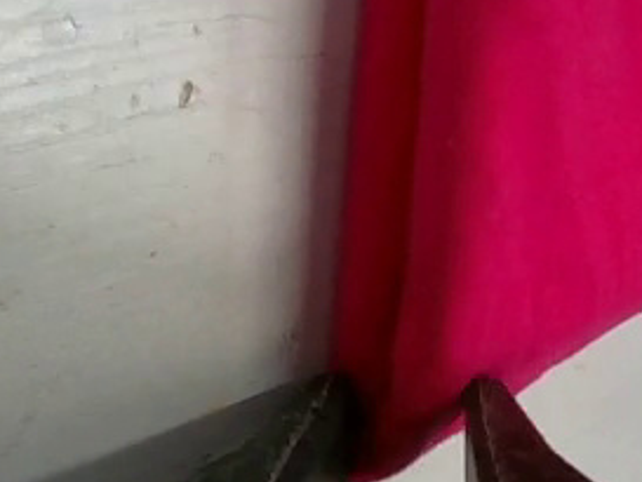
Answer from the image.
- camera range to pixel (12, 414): 4.3in.
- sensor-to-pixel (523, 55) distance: 5.0in.
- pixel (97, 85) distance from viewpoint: 4.0in.
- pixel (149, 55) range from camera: 4.1in.
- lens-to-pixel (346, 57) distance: 5.0in.
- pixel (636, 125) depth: 6.3in.
